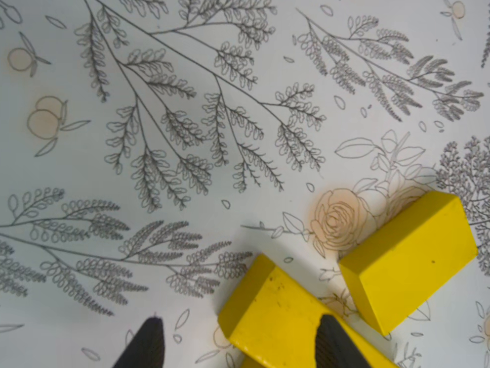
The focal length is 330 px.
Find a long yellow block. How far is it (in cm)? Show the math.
Location: (416, 253)
Edge pixels: (355, 303), (466, 217)
Apparent size = √((466 − 355)² + (303 − 217)²) = 140 px
True size ≈ 6.3 cm
Depth = focal length × true size ÷ apparent size = 330 × 6.3 ÷ 140 = 14.8 cm
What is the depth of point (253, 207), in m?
0.134
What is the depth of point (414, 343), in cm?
16.2
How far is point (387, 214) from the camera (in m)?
0.155
